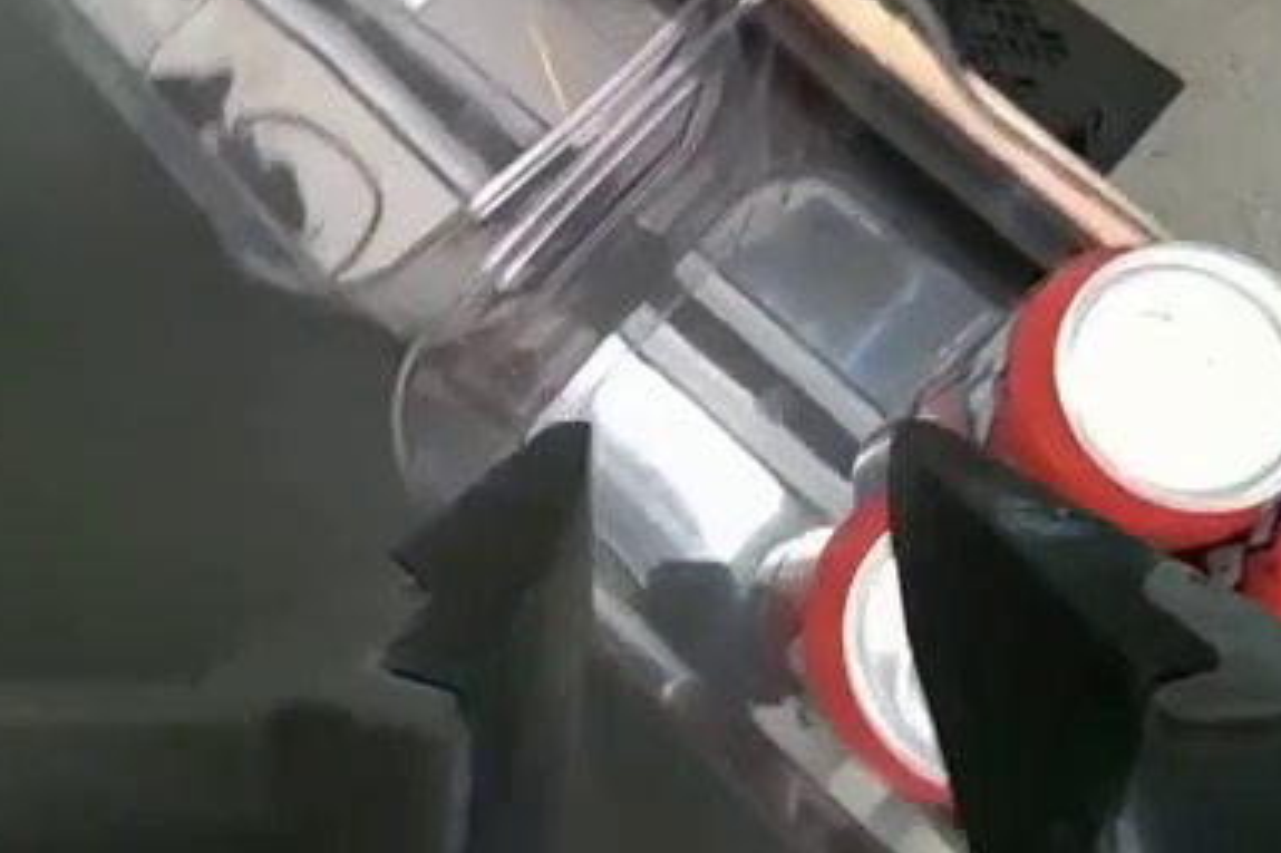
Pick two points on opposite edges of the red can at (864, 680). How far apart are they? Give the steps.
Real span ≈ 4.7 cm
Opposite edges: (832, 537), (887, 781)
Span in pixels = sqrt((887 - 832)^2 + (781 - 537)^2) = 250 px
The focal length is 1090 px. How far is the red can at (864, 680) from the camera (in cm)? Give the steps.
Depth = focal length * real span / span in pixels = 1090 * 4.7 / 250 = 20.5 cm
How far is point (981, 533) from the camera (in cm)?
8.2
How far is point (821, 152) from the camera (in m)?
0.37
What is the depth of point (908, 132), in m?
0.36
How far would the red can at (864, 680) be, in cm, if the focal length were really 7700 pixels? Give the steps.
Depth = focal length * real span / span in pixels = 7700 * 4.7 / 250 = 144.8 cm
